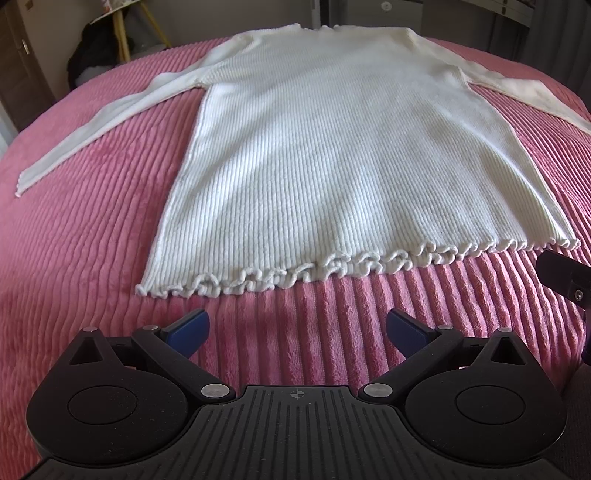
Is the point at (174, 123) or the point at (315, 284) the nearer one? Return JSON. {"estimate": "point at (315, 284)"}
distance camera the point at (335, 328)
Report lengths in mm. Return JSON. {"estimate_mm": 154}
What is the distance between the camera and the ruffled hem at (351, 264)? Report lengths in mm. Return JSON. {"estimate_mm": 172}
